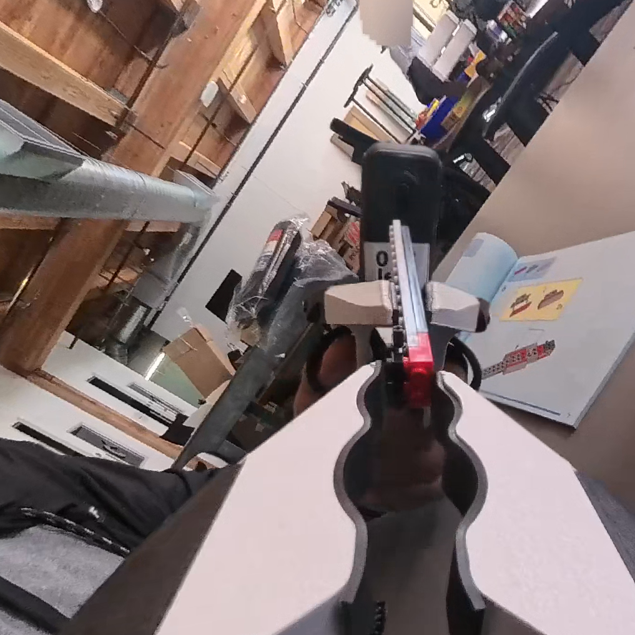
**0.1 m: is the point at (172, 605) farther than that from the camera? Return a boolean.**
False

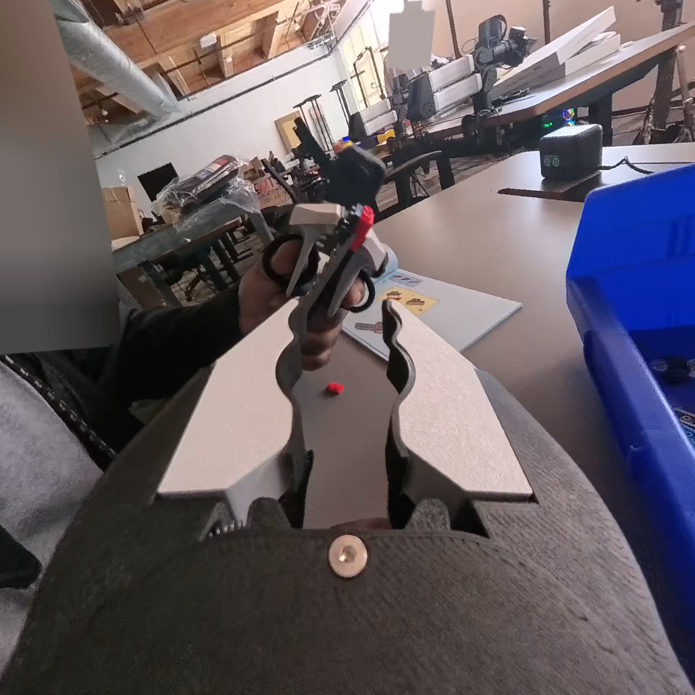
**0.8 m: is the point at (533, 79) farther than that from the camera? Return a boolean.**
True

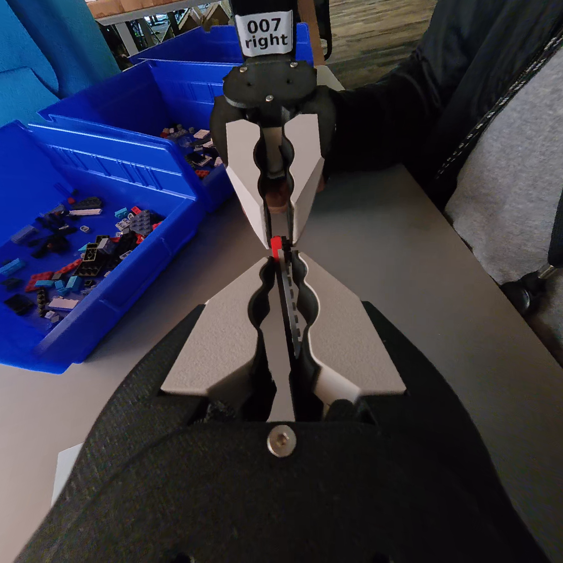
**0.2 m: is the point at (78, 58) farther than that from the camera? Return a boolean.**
True

